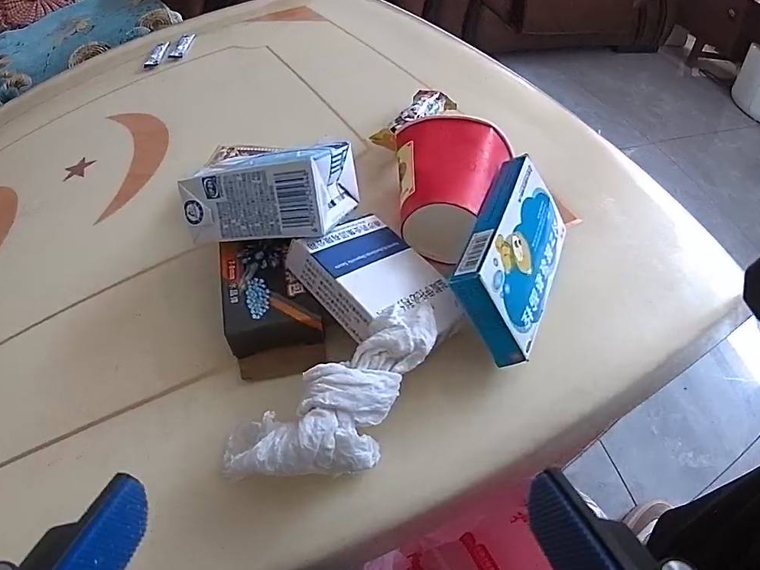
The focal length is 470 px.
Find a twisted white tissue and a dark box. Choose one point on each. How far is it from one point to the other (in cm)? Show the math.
Twisted white tissue: pixel (345, 397), depth ≈ 19.3 cm
Dark box: pixel (269, 311), depth ≈ 24.3 cm
Difference in the image plane ≈ 5.5 cm
Depth difference = 24.3 - 19.3 = 5.0 cm
Straight-line distance = √(difference in the image plane² + depth difference²) = √(5.5² + 5.0²) = 7.4 cm
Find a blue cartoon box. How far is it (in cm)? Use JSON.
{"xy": [502, 276], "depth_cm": 21.4}
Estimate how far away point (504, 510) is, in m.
0.45
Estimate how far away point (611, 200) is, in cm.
31.0
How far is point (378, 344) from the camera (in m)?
0.20
